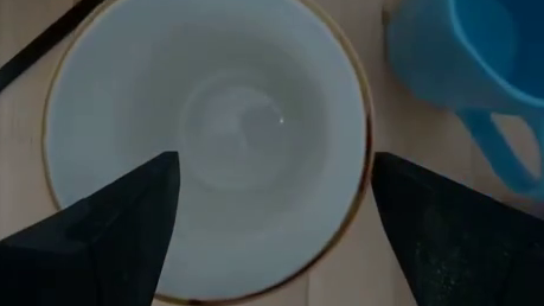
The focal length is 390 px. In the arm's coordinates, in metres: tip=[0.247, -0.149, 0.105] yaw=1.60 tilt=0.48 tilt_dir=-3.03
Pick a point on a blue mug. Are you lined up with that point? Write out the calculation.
Blue mug: pixel (512, 8)
Spot straight below the gripper: (274, 166)
Error right in the image ≈ 0.127 m
Error up in the image ≈ 0.083 m
Image right, in the arm's axes = (cos(yaw), sin(yaw)) = (cos(1.60), sin(1.60)) = (-0.029, 1.000)
Image up, in the arm's axes = (-sin(yaw), cos(yaw)) = (-1.000, -0.029)
Move = error right · image right + error up · image up = 0.127 · (-0.029, 1.000) + 0.083 · (-1.000, -0.029) = (-0.087, 0.125) m
Target = tip + move = (0.247, -0.149) + (-0.087, 0.125) = (0.160, -0.024) m
Length of the move = √((-0.087)² + 0.125²) = 0.152 m
Lined up (within 0.02 m)? 0.152 ≥ 0.02, so no
